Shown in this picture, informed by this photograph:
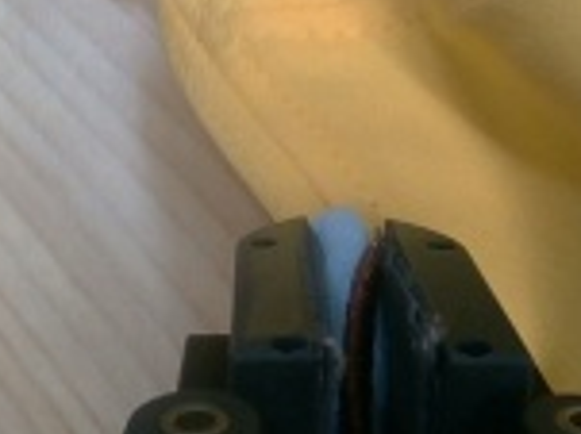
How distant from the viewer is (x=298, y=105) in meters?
0.132

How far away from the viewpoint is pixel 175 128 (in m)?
0.169

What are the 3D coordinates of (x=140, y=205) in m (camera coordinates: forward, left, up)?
(0.161, 0.029, 0.002)

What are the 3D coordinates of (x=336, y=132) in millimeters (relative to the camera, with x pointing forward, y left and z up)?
(132, -7, 13)

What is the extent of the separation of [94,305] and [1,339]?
1.7cm

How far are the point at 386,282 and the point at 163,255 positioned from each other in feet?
0.231

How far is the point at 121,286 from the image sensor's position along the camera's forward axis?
15.3 cm

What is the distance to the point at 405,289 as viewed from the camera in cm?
9.0

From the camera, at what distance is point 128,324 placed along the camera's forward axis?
151 mm

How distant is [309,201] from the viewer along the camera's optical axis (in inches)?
5.33

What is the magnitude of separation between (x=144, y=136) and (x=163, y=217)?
0.018 m

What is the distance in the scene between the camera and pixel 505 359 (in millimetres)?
76

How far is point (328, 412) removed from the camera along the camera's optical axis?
0.269 ft

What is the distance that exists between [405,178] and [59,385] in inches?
2.73

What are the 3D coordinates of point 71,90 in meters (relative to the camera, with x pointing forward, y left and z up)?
(0.166, 0.044, 0.025)

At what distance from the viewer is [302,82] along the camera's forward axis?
0.131m
